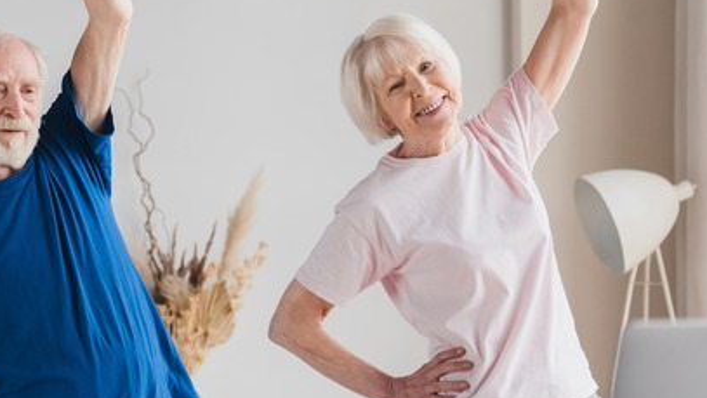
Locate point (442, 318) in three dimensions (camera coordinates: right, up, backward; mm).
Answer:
(135, -183, -2112)

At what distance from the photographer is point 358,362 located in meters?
2.33

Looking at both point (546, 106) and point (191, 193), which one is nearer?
point (546, 106)

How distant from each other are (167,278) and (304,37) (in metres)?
0.93

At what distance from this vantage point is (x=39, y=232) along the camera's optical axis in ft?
7.21

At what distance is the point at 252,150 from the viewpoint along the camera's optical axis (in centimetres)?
413

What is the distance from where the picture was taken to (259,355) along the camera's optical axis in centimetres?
408

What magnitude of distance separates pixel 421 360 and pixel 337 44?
39.2 inches

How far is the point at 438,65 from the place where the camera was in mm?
2241

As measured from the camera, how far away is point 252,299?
4081 mm

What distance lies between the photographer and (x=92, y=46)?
230 cm

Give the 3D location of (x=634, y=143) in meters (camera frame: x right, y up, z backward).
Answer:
(0.87, 0.17, -4.30)

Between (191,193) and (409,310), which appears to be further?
(191,193)

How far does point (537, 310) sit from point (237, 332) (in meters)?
2.09

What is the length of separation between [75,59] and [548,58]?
792 mm

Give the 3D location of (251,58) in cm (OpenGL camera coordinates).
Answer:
(-31, 42, -416)

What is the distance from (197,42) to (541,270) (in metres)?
2.22

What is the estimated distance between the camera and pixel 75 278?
2.19 meters

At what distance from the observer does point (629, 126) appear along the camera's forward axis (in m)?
4.30

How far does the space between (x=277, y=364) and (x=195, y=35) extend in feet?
3.30
